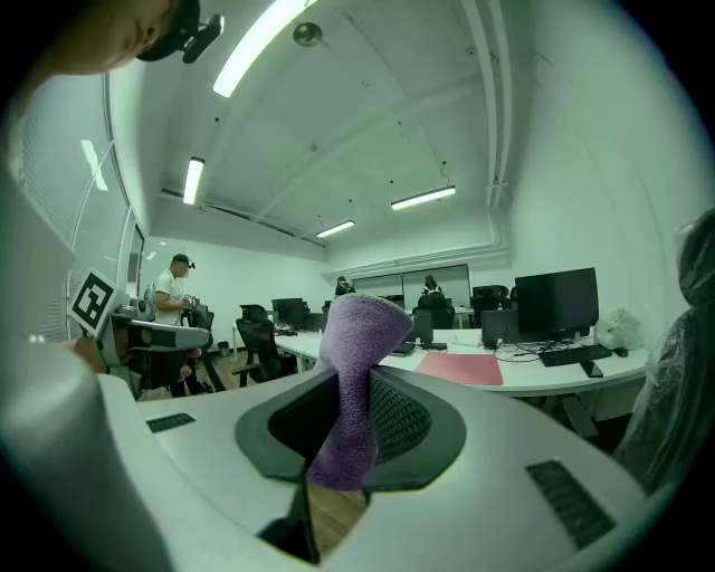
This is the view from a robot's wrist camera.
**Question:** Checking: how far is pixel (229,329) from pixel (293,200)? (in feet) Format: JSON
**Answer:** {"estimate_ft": 10.8}

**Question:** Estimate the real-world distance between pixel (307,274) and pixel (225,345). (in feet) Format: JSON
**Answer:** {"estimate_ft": 10.1}

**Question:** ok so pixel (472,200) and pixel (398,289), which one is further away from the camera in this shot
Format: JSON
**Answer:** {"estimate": "pixel (398,289)"}

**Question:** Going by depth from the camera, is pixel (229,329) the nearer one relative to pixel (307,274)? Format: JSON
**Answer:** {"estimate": true}

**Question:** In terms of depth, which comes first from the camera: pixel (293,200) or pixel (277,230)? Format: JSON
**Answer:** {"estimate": "pixel (293,200)"}

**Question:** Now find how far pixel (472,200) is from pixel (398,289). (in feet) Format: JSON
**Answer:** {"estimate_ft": 10.0}

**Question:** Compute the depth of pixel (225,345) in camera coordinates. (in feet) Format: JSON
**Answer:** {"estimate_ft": 9.8}

